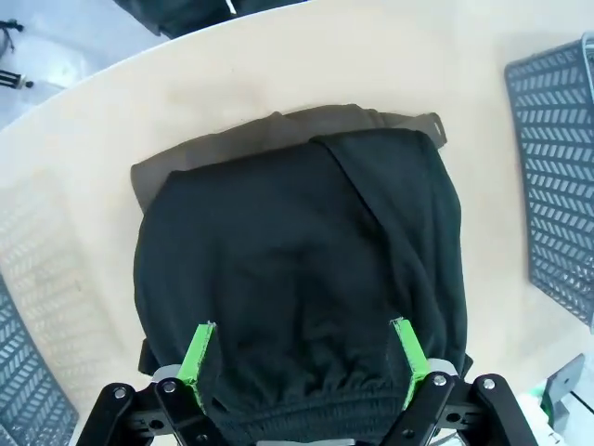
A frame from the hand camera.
Query: What is the depth value of the black garment @ <297, 261> (m)? A rough figure will do. Format: JSON
Result: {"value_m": 0.16}
Query: I'd like the distance from the camera to the point at <365, 151>. In m, please. A rough figure will do. Format: JSON
Result: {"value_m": 0.17}
Query: Report the depth difference of the point at <574, 301> with respect to the point at <368, 202>. In m, please. A rough figure will do. Format: JSON
Result: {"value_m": 0.10}
Query: The point at <315, 113> is further than the point at <368, 378> by how much (m)? A rough figure will do. Format: JSON
Result: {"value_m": 0.07}
Query: Given the point at <80, 268> and the point at <224, 279>, return the one farther from the camera. Format: JSON
Result: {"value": "point at <80, 268>"}
